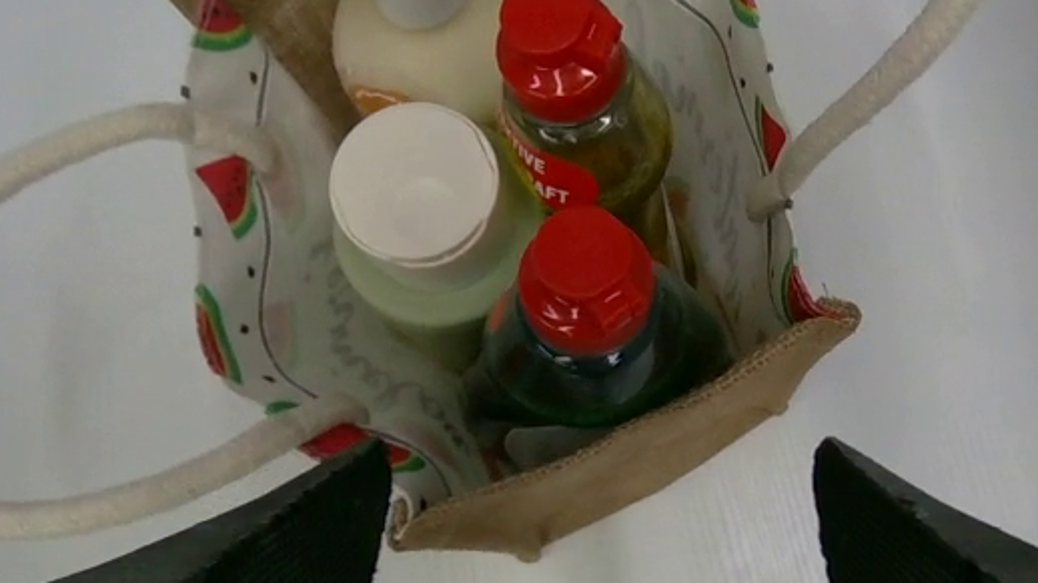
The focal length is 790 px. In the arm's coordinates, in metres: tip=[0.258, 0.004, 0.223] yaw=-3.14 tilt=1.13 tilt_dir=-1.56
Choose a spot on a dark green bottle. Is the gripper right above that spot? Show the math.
Dark green bottle: at (602, 335)
Spot straight below the gripper: (607, 493)
Gap right in the picture: about 0.000 m
Gap up in the picture: about 0.026 m
Picture right, in the arm's axes = (cos(yaw), sin(yaw)) = (cos(-3.14), sin(-3.14)) = (-1.000, -0.002)
Picture up, in the arm's axes = (-sin(yaw), cos(yaw)) = (0.002, -1.000)
Move = gap right * picture right + gap up * picture up = 0.000 * (-1.000, -0.002) + 0.026 * (0.002, -1.000) = (0.000, -0.026) m
New position = tip + move = (0.258, 0.004) + (0.000, -0.026) = (0.258, -0.022) m
Distance to move = sqrt(0.000^2 + (-0.026)^2) = 0.026 m
Lined up (within 0.02 m)? 0.026 >= 0.02, so no
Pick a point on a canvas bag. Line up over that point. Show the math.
Canvas bag: at (293, 341)
Spot straight below the gripper: (607, 493)
Gap right in the picture: about -0.105 m
Gap up in the picture: about 0.049 m
Picture right, in the arm's axes = (cos(yaw), sin(yaw)) = (cos(-3.14), sin(-3.14)) = (-1.000, -0.002)
Picture up, in the arm's axes = (-sin(yaw), cos(yaw)) = (0.002, -1.000)
Move = gap right * picture right + gap up * picture up = -0.105 * (-1.000, -0.002) + 0.049 * (0.002, -1.000) = (0.105, -0.049) m
New position = tip + move = (0.258, 0.004) + (0.105, -0.049) = (0.363, -0.045) m
Distance to move = sqrt(0.105^2 + (-0.049)^2) = 0.116 m
Lined up before the move (within 0.02 m)? 0.116 >= 0.02, so no
